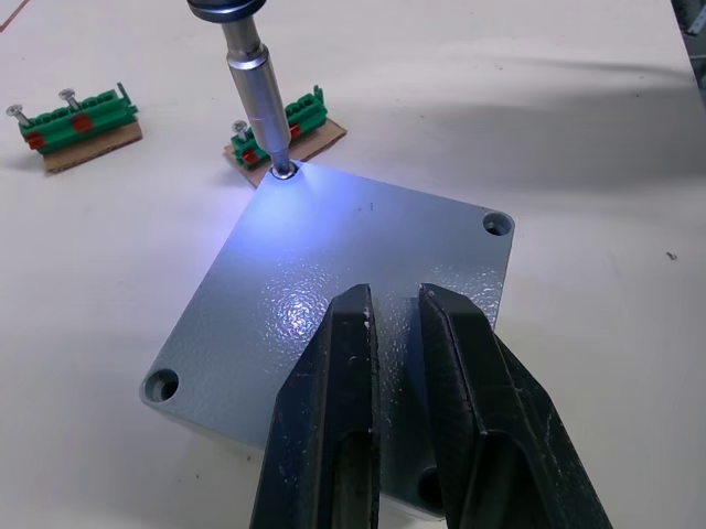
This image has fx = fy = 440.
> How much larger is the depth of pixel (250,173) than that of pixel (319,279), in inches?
3.3
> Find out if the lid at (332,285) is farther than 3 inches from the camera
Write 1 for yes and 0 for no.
1
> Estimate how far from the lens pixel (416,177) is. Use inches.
7.7
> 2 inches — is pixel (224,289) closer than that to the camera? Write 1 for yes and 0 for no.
0
